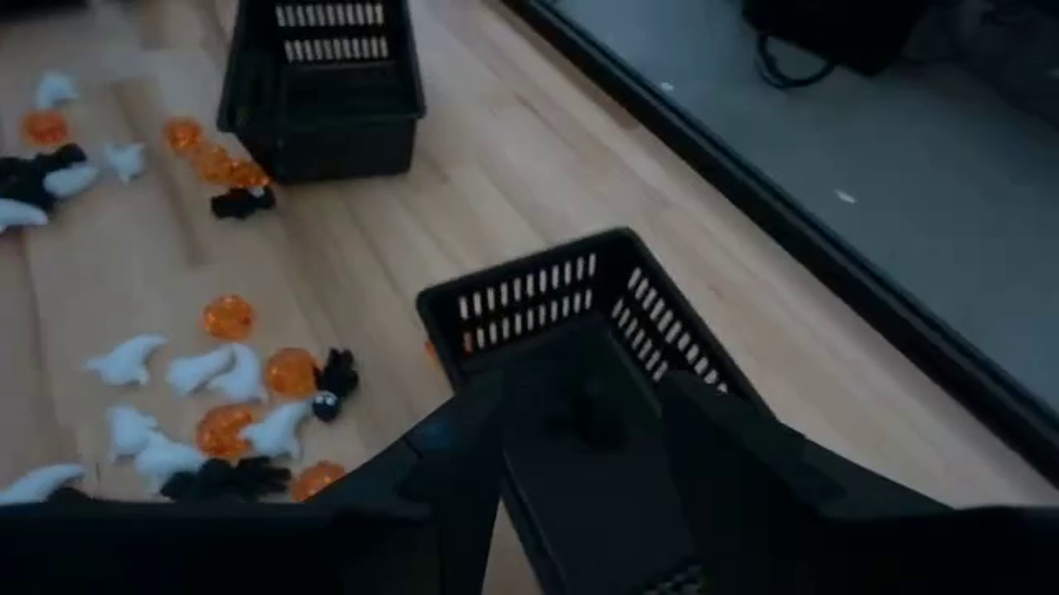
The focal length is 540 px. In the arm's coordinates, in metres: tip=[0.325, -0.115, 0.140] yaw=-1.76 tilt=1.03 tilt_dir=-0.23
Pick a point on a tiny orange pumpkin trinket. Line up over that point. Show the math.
Tiny orange pumpkin trinket: at (229, 311)
Going straight down, the gripper lands at: (541, 550)
Error right in the picture ≈ -0.161 m
Error up in the picture ≈ 0.115 m
Picture right, in the arm's axes = (cos(yaw), sin(yaw)) = (cos(-1.76), sin(-1.76)) = (-0.188, -0.982)
Picture up, in the arm's axes = (-sin(yaw), cos(yaw)) = (0.982, -0.188)
Move = error right × picture right + error up × picture up = -0.161 × (-0.188, -0.982) + 0.115 × (0.982, -0.188) = (0.143, 0.136) m
Target = tip + move = (0.325, -0.115) + (0.143, 0.136) = (0.468, 0.021) m
Length of the move = √(0.143² + 0.136²) = 0.197 m
Already lined up (within 0.02 m)? 0.197 ≥ 0.02, so no
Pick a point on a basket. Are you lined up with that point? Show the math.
Basket: at (321, 99)
Going straight down, the gripper lands at: (541, 550)
Error right in the picture ≈ -0.156 m
Error up in the picture ≈ 0.295 m
Picture right, in the arm's axes = (cos(yaw), sin(yaw)) = (cos(-1.76), sin(-1.76)) = (-0.188, -0.982)
Picture up, in the arm's axes = (-sin(yaw), cos(yaw)) = (0.982, -0.188)
Move = error right × picture right + error up × picture up = -0.156 × (-0.188, -0.982) + 0.295 × (0.982, -0.188) = (0.319, 0.098) m
Target = tip + move = (0.325, -0.115) + (0.319, 0.098) = (0.644, -0.017) m
Length of the move = √(0.319² + 0.098²) = 0.334 m
Lined up (within 0.02 m)? 0.334 ≥ 0.02, so no
